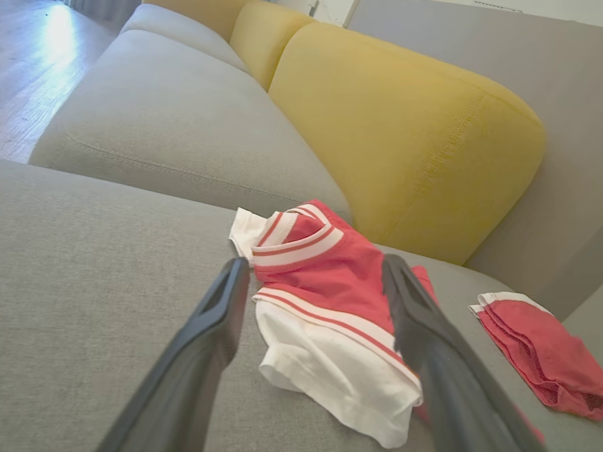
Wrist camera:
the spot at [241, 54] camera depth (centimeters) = 207.0
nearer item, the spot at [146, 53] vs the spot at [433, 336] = spot at [433, 336]
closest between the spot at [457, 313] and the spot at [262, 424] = spot at [262, 424]
